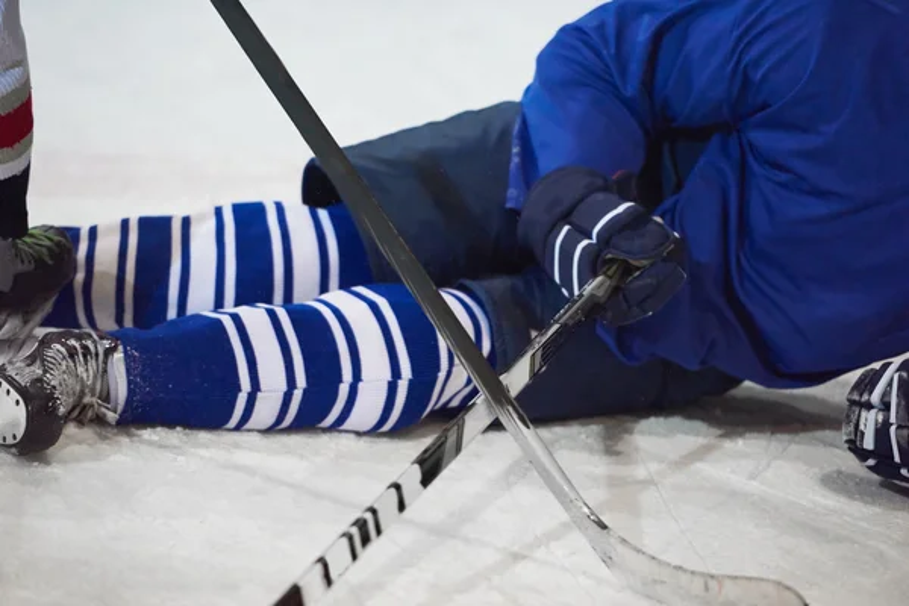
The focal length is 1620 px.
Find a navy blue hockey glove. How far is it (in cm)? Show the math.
Position in the image: (600, 240)
Endpoints: (531, 191), (673, 294)
Span in pixels = sqrt((673 - 531)**2 + (294 - 191)**2) = 175 px
Real span ~ 21.9 cm
Depth = focal length * real span / span in pixels = 1620 * 21.9 / 175 = 202.7 cm
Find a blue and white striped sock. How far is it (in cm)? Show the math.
Position in the image: (302, 364)
Endpoints: (126, 376), (493, 349)
Span in pixels = sqrt((493 - 126)**2 + (376 - 349)**2) = 368 px
Real span ~ 46.2 cm
Depth = focal length * real span / span in pixels = 1620 * 46.2 / 368 = 203.4 cm
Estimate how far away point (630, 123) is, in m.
2.15
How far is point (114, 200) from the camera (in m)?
2.83
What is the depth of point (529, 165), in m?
2.25
